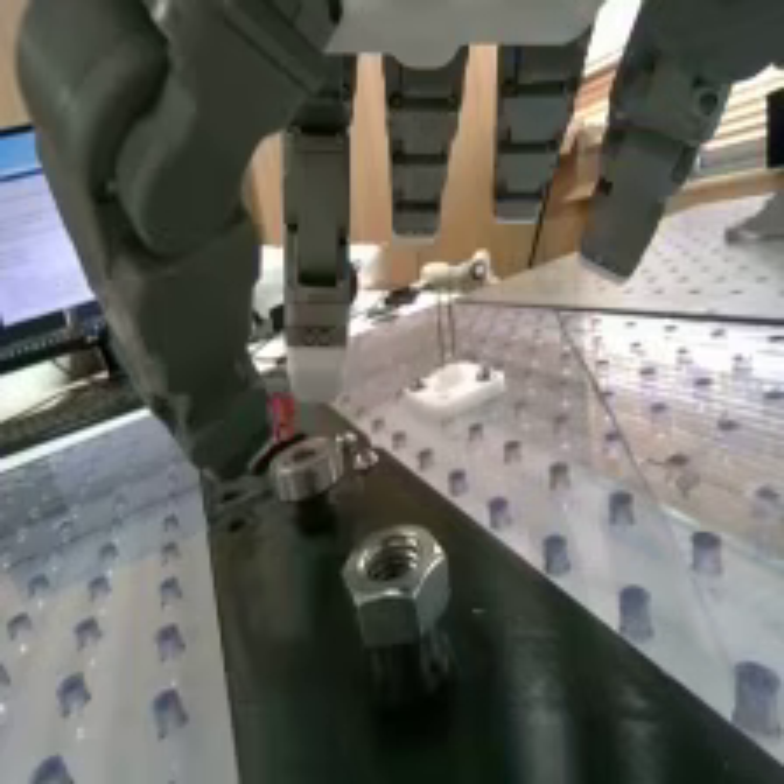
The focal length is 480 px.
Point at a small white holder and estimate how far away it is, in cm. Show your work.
Pixel: (456, 386)
Edge pixels: (411, 403), (500, 373)
Apparent span = sqrt((500 - 411)^2 + (403 - 373)^2) = 94 px
Real span: about 4.4 cm
Distance from the camera = focal length * real span / apparent span = 480 * 4.4 / 94 = 22.5 cm
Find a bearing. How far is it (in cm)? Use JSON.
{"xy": [309, 467], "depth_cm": 14.7}
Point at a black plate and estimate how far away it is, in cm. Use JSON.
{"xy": [509, 701], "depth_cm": 8.4}
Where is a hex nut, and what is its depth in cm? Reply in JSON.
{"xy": [397, 586], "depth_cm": 8.6}
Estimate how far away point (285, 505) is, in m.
0.169
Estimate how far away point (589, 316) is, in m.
0.304
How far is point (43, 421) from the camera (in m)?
0.774
